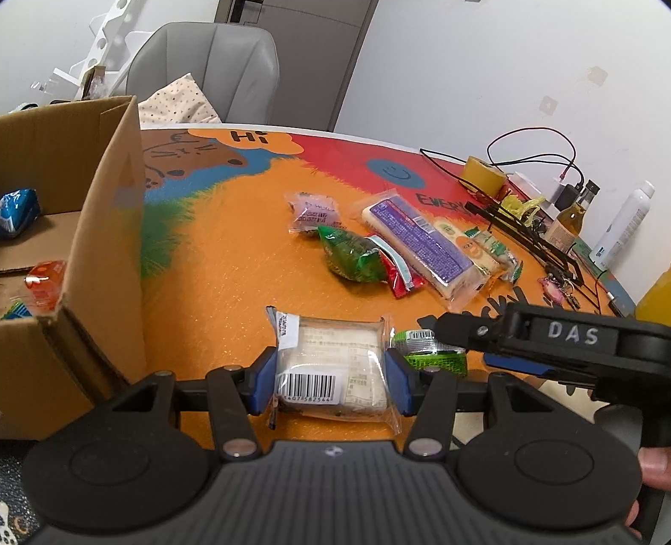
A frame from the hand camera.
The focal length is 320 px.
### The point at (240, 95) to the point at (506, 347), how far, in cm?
98.6 cm

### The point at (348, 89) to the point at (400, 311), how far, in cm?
193.4 cm

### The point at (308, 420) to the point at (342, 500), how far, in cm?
12.0 cm

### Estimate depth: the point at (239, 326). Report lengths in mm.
190 mm

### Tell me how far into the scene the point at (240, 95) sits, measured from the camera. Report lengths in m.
0.829 m

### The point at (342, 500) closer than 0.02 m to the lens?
No

